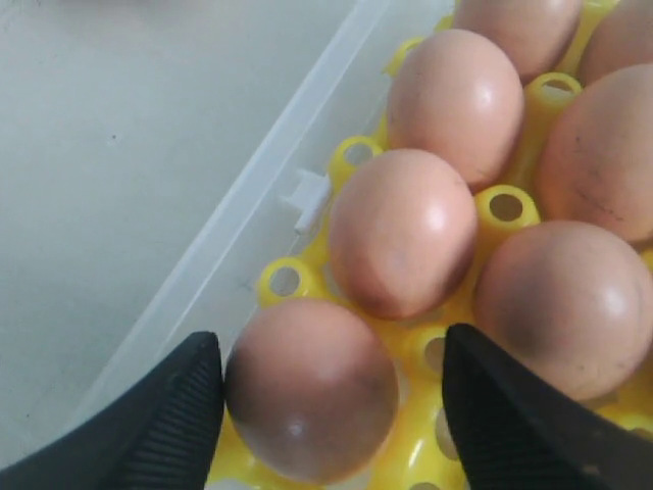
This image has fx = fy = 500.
Query: The egg @ x=311, y=387 — depth? Answer in m. Number only.
Result: 0.11
Query: Point x=618, y=314 — depth? Answer in m. Number only.
Result: 0.11
Query: Point x=406, y=432 — depth? Answer in m. Number only.
Result: 0.13
Query: The box wall @ x=255, y=195 — depth? Answer in m. Number only.
Result: 0.14
